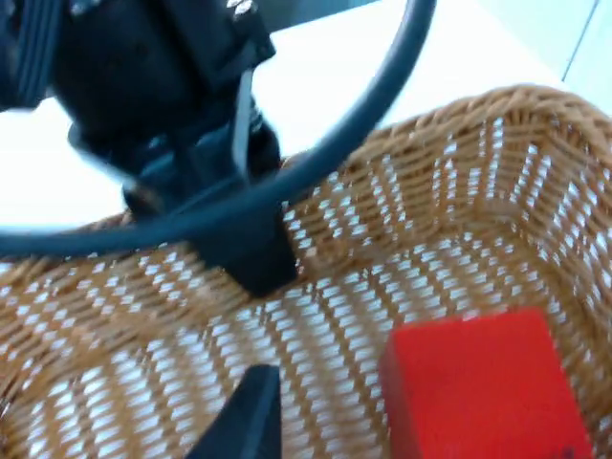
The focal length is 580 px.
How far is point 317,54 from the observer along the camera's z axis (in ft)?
2.110

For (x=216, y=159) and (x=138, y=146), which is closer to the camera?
(x=216, y=159)

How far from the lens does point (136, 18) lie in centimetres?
15.5

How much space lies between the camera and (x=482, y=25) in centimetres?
66.3

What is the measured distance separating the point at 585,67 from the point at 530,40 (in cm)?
8.0

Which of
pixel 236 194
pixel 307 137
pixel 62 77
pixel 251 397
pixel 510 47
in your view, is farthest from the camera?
pixel 510 47

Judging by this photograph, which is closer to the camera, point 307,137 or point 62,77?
point 62,77

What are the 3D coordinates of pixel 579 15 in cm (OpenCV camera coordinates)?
(26.6, -22.4, 57.1)

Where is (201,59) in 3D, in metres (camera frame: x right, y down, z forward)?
(-0.029, -0.053, 0.166)

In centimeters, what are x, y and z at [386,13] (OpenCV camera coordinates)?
(9.4, -26.8, 67.8)

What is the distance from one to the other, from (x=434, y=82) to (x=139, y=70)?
0.503 meters

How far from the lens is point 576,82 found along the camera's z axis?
23.95 inches

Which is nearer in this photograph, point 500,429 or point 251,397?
point 251,397

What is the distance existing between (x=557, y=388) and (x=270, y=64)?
0.525 metres

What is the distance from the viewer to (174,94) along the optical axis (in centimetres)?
16.9

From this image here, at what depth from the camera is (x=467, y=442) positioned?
178 millimetres

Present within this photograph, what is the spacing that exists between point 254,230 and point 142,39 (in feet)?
0.266

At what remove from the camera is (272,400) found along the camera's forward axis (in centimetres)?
9.7

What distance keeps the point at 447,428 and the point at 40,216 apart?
1.497 ft

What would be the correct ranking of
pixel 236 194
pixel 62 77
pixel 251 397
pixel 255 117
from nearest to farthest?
1. pixel 251 397
2. pixel 236 194
3. pixel 62 77
4. pixel 255 117

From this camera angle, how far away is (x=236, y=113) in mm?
154

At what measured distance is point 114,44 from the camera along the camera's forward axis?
0.157m
